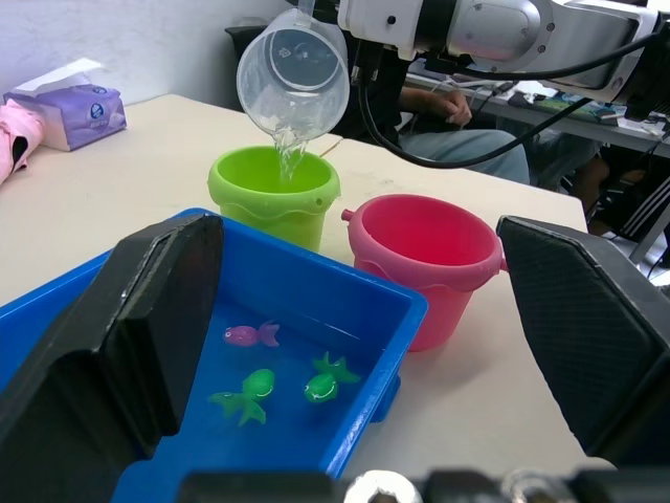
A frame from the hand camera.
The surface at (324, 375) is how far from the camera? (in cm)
Somewhere near 27.5 centimetres.
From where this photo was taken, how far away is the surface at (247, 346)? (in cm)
I'd estimate 29.8 centimetres.
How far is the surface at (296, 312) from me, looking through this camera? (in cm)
Its depth is about 30.3 centimetres.
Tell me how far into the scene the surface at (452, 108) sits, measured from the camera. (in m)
The camera is 1.090 metres from the surface at (452, 108).
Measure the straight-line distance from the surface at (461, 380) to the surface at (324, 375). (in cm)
Best guess: 10.8 centimetres.
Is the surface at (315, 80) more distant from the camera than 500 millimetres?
no
